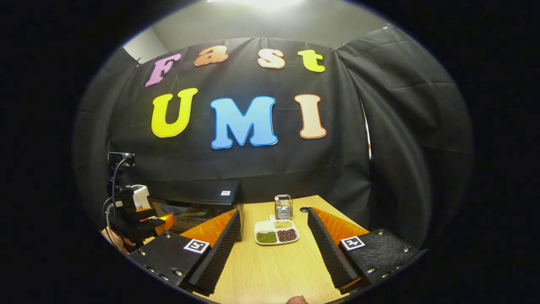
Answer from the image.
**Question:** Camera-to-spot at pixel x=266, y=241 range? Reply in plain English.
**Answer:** About 358 millimeters.

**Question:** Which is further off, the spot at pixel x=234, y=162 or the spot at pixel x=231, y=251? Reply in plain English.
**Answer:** The spot at pixel x=234, y=162 sits farther back.

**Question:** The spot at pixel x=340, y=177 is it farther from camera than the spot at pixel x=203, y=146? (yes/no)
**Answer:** yes

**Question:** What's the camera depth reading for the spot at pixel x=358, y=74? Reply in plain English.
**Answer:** It's about 644 millimeters away.

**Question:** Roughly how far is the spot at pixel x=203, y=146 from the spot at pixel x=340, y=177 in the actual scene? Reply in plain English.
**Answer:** Roughly 792 millimeters in a straight line.

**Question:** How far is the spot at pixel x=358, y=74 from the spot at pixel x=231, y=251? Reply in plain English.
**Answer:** Roughly 1287 millimeters in a straight line.

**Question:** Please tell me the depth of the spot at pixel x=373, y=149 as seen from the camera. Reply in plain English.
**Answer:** I'd estimate 663 millimeters.

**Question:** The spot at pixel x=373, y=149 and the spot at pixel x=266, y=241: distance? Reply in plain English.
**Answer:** My estimate is 800 millimeters.

